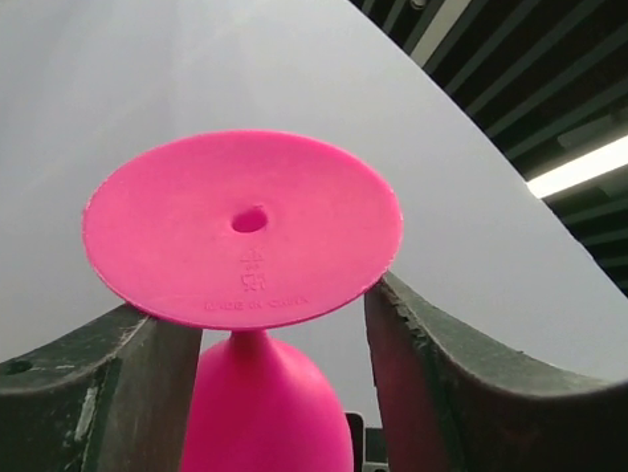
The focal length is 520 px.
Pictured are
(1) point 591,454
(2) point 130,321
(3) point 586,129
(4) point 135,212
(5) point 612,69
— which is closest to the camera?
(1) point 591,454

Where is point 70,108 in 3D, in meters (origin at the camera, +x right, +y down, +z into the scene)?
(-0.307, -0.161, 0.631)

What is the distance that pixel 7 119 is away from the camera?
62.4cm

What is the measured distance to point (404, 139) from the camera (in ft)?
2.17

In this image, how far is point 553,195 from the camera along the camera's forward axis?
3163 millimetres

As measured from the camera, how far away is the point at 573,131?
2.65 meters

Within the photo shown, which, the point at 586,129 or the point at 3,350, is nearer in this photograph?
the point at 3,350

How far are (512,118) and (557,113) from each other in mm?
292

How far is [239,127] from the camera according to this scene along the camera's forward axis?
642mm

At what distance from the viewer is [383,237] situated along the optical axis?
0.12 meters

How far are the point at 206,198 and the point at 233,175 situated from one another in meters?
0.01

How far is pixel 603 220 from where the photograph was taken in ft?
9.78

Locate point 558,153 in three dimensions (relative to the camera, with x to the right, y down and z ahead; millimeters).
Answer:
(1327, -453, 2858)

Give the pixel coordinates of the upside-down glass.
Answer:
[247,228]

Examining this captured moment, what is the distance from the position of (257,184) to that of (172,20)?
0.62 meters

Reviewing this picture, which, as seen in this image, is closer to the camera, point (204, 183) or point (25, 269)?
point (204, 183)

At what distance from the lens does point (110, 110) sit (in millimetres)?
634

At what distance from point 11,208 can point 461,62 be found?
107.91 inches
